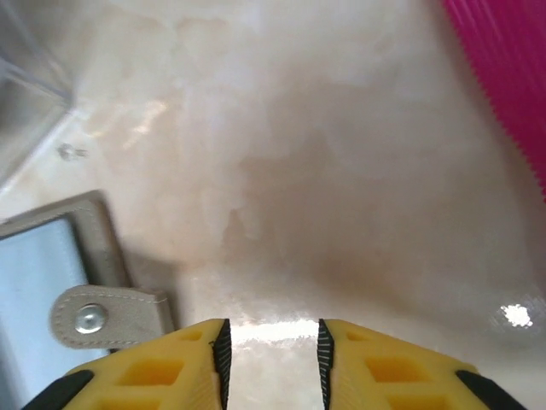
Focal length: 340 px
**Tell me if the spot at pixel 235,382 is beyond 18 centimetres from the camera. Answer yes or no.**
No.

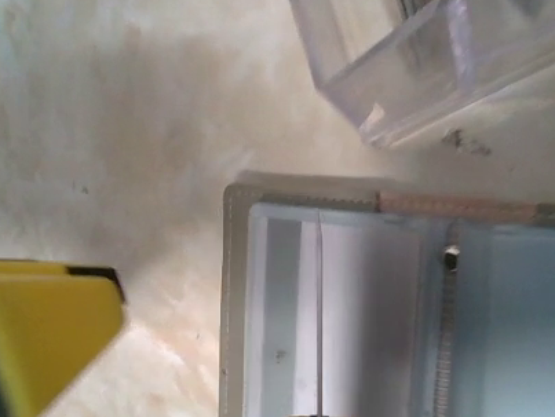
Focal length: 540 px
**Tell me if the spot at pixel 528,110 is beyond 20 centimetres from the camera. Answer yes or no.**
No.

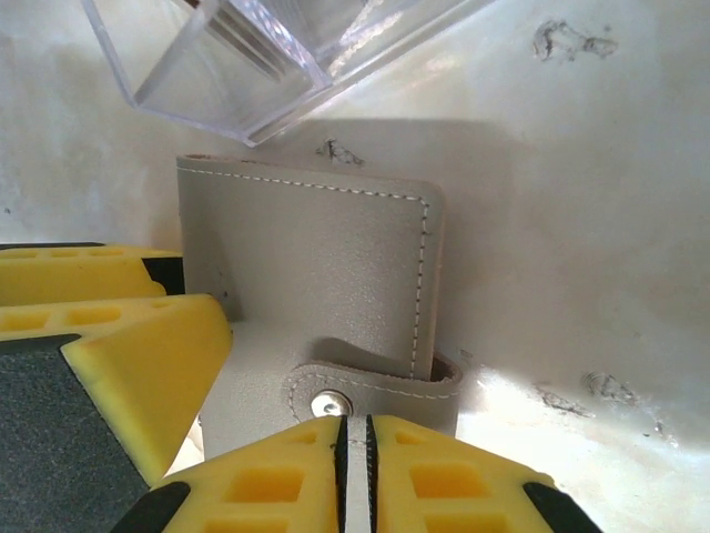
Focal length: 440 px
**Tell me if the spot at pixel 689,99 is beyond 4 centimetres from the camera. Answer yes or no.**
Yes.

